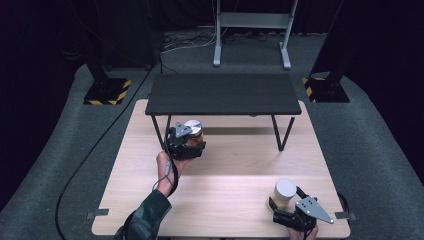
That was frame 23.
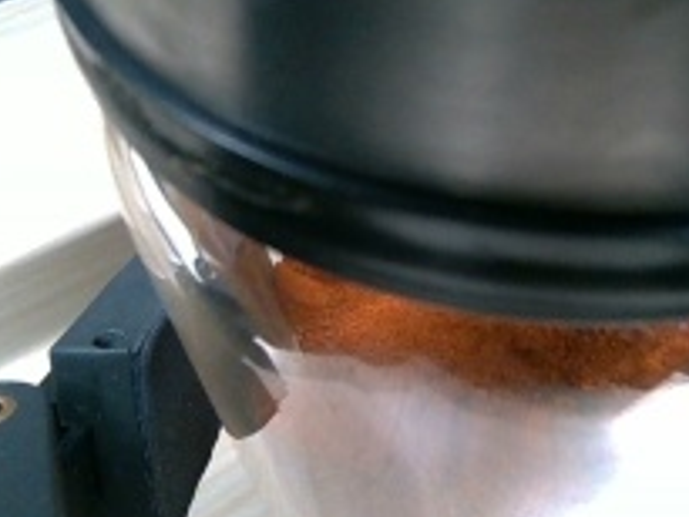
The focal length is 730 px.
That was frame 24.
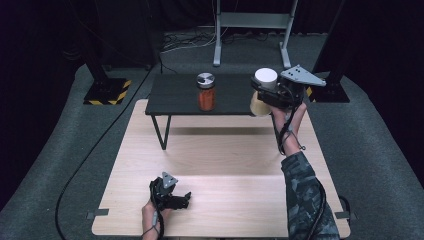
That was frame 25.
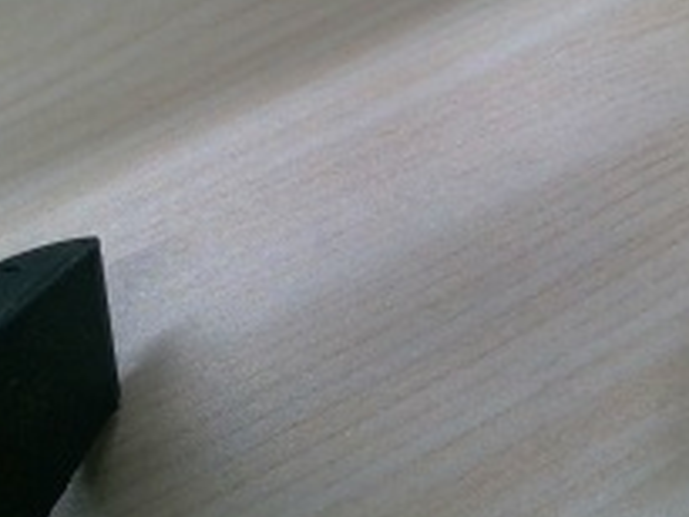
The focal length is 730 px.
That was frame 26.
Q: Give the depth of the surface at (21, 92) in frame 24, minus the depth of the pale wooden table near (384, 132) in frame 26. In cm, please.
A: 22.9 cm
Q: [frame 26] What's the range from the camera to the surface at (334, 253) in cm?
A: 14.8 cm
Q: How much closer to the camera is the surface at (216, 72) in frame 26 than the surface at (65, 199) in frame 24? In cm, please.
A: 17.7 cm
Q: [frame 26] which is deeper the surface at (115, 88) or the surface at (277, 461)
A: the surface at (115, 88)
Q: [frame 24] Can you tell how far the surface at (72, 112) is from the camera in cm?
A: 37.9 cm
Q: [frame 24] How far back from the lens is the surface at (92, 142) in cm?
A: 36.6 cm
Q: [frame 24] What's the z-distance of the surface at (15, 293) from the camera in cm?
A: 32.1 cm
